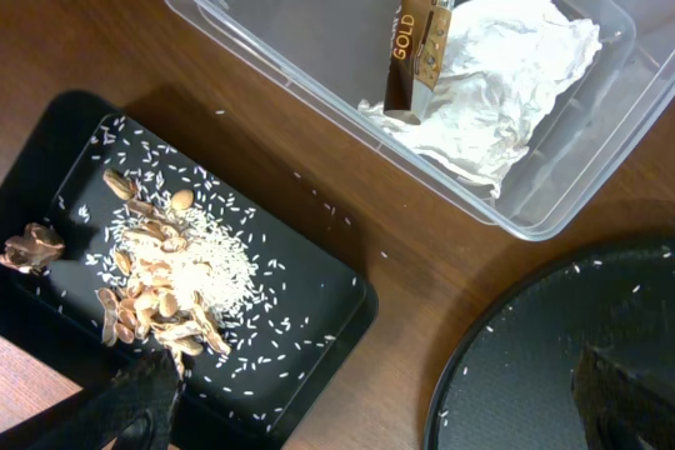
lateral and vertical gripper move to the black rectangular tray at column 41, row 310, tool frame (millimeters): 275 to the left, 134 down
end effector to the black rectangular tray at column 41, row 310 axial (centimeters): 19.2
